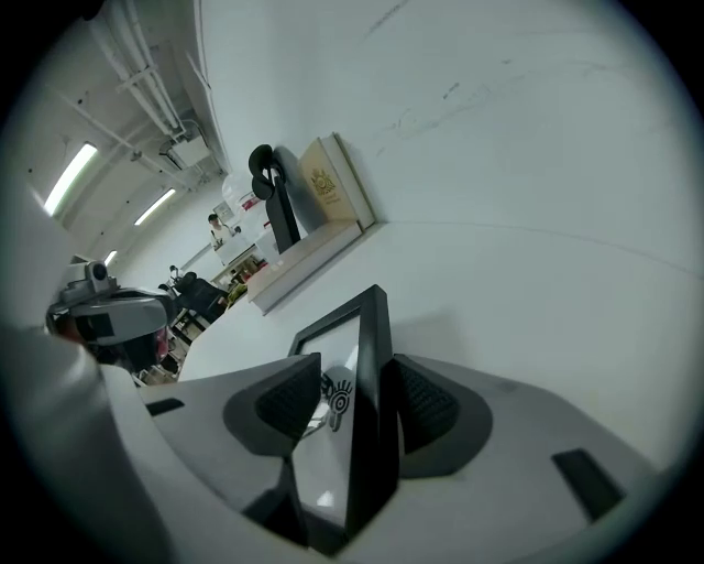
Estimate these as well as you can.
Give me the range from the camera to the point at (304, 225). I need it in centimetres.
Answer:
Approximately 82.7 cm.
depth check: the point at (211, 305) beyond the point at (347, 384)? Write 1 for yes and 0 for no.
Answer:
1
does the point at (442, 187) sit further than 30 cm away from the lens
Write 1 for yes and 0 for no.
Answer:
0
Which is farther away in this picture, the point at (452, 240) or the point at (491, 313)?
Answer:
The point at (452, 240).
Checking: how far is the point at (330, 195) from my camera right now (centimetres)?
Answer:
Approximately 37.3 cm.
